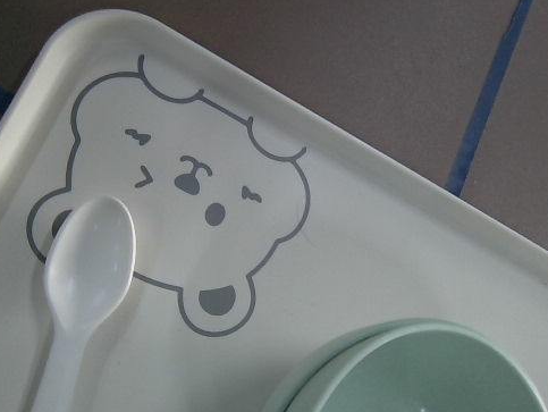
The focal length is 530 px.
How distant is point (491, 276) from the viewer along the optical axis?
27.8 centimetres

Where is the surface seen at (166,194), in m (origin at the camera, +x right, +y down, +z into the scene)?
(-0.047, -0.005, 0.233)

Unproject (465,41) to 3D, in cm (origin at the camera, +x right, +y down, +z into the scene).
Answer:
(10.4, -8.9, 29.2)

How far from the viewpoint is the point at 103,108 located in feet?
0.75

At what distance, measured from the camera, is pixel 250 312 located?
237mm

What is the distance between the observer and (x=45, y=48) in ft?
0.70

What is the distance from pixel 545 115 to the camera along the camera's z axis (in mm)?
302

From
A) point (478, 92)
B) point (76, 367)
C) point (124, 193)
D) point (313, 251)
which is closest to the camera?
point (76, 367)

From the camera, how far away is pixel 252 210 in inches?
9.58

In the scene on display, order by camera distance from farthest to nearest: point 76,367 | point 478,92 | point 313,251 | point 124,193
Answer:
point 478,92
point 313,251
point 124,193
point 76,367

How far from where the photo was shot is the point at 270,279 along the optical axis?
242 mm

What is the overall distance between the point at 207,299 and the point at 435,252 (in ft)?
0.39

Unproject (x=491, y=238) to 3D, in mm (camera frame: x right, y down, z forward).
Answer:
(115, 17, 279)

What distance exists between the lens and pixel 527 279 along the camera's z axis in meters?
0.28

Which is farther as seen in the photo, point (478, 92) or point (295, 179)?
point (478, 92)

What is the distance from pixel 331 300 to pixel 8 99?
6.53 inches

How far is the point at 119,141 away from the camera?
0.23 m

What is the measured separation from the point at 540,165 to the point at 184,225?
20.3 cm

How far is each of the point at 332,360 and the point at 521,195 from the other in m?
0.16

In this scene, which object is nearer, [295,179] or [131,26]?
[131,26]

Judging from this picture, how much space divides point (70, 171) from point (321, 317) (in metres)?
0.13

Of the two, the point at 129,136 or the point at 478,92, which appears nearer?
the point at 129,136

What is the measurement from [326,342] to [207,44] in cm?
14.9
